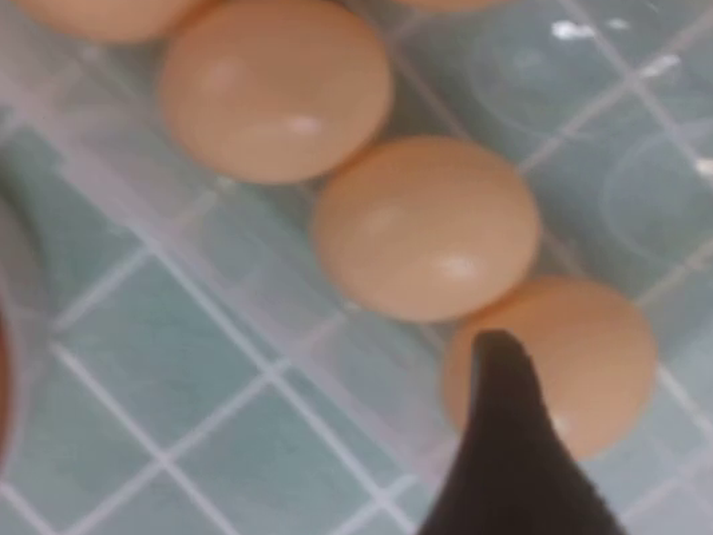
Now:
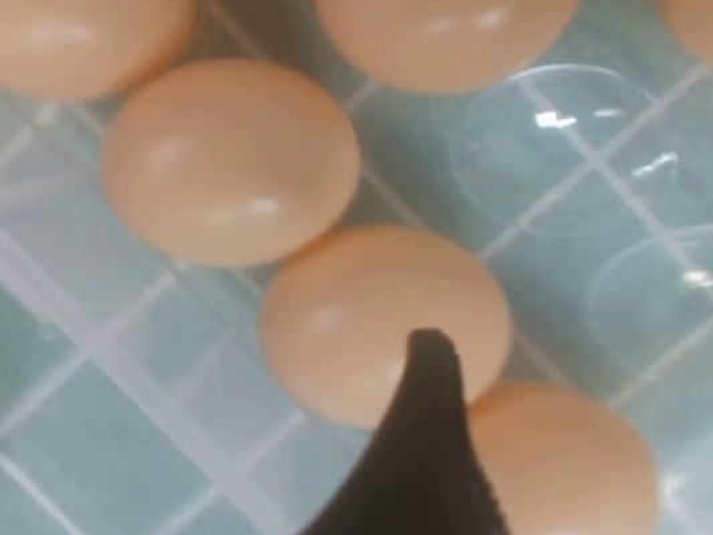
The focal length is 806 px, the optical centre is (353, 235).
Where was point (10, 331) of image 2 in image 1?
[75, 225]
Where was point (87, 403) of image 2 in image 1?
[146, 296]
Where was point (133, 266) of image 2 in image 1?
[194, 168]
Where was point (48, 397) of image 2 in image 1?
[109, 290]
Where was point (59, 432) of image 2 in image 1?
[118, 323]
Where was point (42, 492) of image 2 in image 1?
[99, 380]
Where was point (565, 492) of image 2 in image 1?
on the gripper
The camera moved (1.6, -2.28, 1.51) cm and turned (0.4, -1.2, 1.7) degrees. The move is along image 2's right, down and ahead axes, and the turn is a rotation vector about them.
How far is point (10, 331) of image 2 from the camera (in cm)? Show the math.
Same point in image 1: (75, 225)
Lens distortion: small
Without the rotation = (75, 225) rotated by (-0.4, 1.2, -1.7) degrees = (94, 239)
Disparity in y = 239 - 331 = -92 px
Pixels from centre = 239 - 235 = 4 px
Depth = (focal length * move down - pixels from centre * move ahead) / disparity = (806 * (-2.28) - 4 * 1.51) / (-92) = (-1837.68 - 6.04) / (-92) = -1843.72 / (-92) = 20.0 cm
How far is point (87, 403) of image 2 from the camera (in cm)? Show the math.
Same point in image 1: (146, 296)
Lens distortion: small
Without the rotation = (146, 296) rotated by (-0.4, 1.2, -1.7) degrees = (166, 307)
Disparity in y = 307 - 403 = -96 px
Pixels from centre = 307 - 235 = 72 px
Depth = (focal length * move down - pixels from centre * move ahead) / disparity = (806 * (-2.28) - 72 * 1.51) / (-96) = (-1837.68 - 108.72) / (-96) = -1946.4 / (-96) = 20.3 cm
